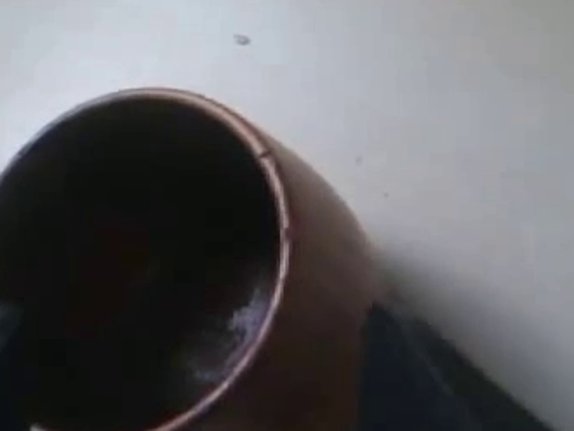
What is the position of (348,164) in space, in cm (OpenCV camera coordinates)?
(1.6, -1.4, 22.9)

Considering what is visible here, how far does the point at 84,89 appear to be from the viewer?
26.7 centimetres

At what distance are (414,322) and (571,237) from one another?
10.3 centimetres

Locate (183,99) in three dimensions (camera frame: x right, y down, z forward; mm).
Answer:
(-19, -21, 157)

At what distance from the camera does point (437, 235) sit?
8.48 inches

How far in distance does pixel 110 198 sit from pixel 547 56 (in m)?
0.116

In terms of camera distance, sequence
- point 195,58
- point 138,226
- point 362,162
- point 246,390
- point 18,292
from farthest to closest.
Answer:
point 195,58 → point 362,162 → point 138,226 → point 18,292 → point 246,390

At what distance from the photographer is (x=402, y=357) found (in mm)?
103

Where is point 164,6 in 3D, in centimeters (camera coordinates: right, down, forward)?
(-3.9, -6.7, 26.8)

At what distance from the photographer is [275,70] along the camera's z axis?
0.808 feet

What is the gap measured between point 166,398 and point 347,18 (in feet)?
0.382

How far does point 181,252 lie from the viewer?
0.208 meters

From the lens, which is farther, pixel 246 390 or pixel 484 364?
pixel 484 364

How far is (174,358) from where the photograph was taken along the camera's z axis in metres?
0.208

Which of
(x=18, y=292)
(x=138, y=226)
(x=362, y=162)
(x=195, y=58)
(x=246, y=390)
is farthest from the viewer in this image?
(x=195, y=58)

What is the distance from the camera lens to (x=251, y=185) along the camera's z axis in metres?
0.185

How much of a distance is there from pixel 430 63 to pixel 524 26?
25 mm

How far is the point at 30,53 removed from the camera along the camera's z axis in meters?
0.280

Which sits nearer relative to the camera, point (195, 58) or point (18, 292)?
point (18, 292)

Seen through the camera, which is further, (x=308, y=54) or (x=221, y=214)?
(x=308, y=54)

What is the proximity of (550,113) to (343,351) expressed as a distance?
9.3 cm

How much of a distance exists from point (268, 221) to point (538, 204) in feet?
0.209

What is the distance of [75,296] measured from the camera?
7.37 inches
